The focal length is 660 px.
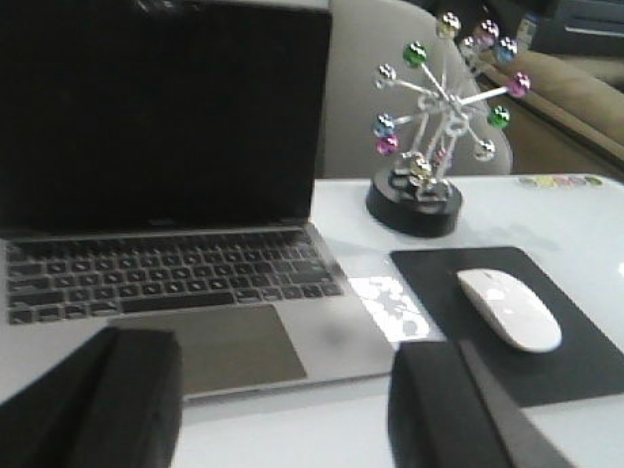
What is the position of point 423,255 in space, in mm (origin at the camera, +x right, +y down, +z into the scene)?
(115, 22, 689)

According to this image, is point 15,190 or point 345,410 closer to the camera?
point 345,410

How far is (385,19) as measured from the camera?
942 mm

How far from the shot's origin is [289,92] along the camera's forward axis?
2.030ft

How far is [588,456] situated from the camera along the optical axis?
0.507 metres

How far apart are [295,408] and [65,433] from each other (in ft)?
1.369

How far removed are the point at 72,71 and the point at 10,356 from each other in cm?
23.1

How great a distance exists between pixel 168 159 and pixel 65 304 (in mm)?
161

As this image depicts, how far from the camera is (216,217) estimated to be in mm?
646

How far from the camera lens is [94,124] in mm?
564

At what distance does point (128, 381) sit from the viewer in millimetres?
98

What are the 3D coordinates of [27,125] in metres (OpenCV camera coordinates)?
(-0.235, -0.090, 0.545)

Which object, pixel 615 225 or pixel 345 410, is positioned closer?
pixel 345 410

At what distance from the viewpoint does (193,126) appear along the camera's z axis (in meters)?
0.598

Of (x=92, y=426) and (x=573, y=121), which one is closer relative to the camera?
(x=92, y=426)

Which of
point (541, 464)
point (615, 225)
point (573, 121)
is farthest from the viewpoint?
point (573, 121)

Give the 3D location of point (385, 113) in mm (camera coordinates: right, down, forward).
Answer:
(105, -172, 949)

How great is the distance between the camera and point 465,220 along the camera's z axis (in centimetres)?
77.4

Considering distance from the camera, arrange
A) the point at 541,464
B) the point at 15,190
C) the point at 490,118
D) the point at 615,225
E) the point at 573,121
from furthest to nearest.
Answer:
1. the point at 573,121
2. the point at 615,225
3. the point at 490,118
4. the point at 15,190
5. the point at 541,464

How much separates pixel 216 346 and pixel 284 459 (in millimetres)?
104

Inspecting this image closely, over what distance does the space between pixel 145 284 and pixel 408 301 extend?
0.240 metres

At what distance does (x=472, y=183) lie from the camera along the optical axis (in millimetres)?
856

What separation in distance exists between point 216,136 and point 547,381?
35.8 centimetres
